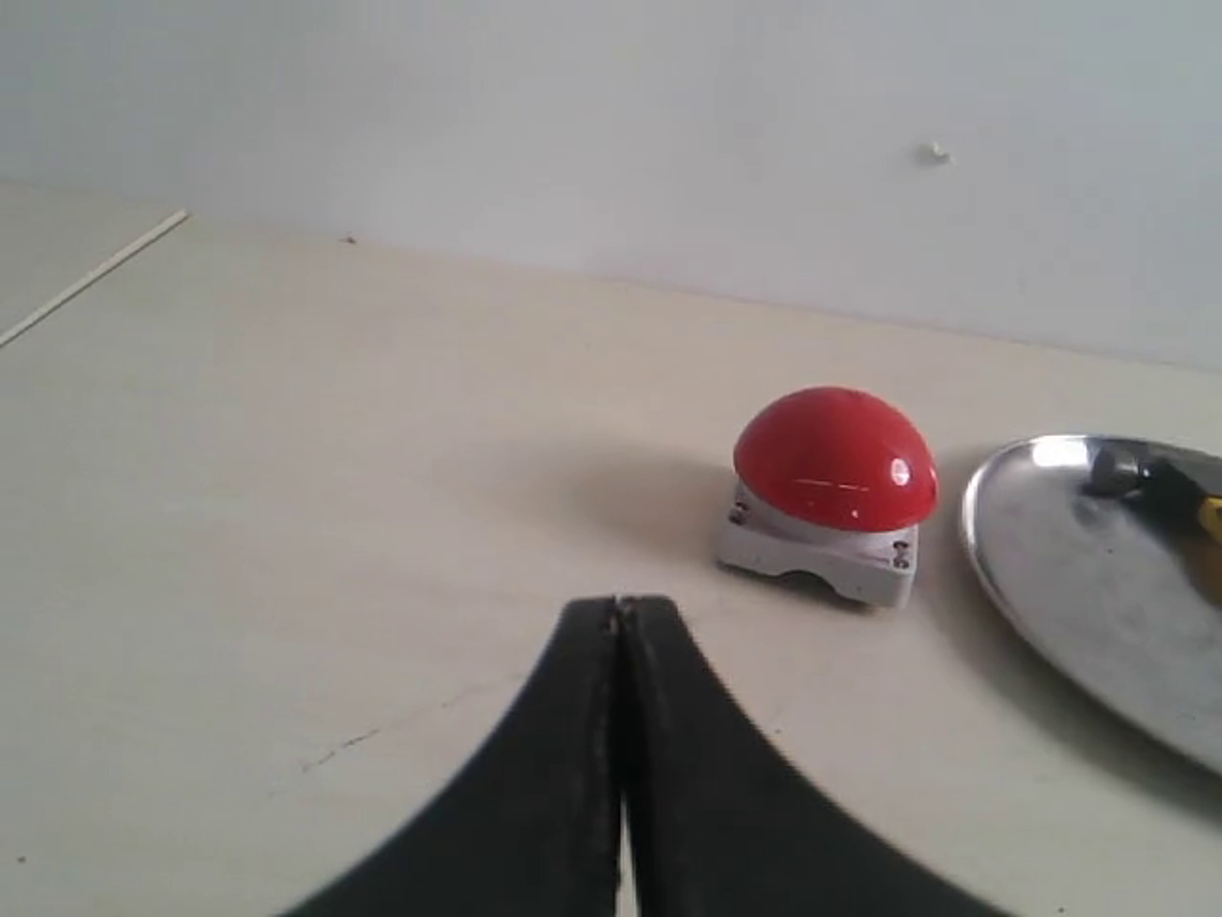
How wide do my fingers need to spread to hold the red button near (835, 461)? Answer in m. Approx. 0.078 m.
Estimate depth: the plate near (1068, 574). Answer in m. Approx. 0.435 m.
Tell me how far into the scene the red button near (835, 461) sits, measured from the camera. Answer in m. Approx. 0.353 m.
